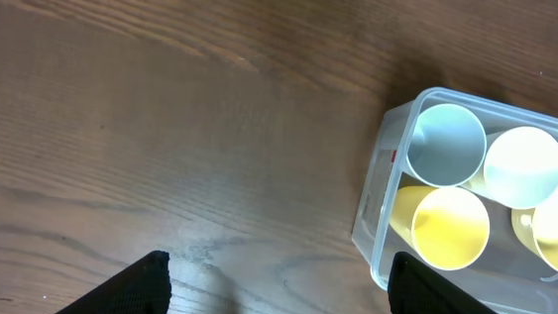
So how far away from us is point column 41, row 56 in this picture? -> Around 33.8 cm.
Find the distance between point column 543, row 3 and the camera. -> 38.4 cm from the camera.
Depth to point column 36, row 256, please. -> Estimated at 34.9 cm.
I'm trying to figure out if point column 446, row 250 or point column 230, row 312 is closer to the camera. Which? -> Pretty sure it's point column 446, row 250.
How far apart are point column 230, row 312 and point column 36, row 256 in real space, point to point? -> roughly 22.4 cm
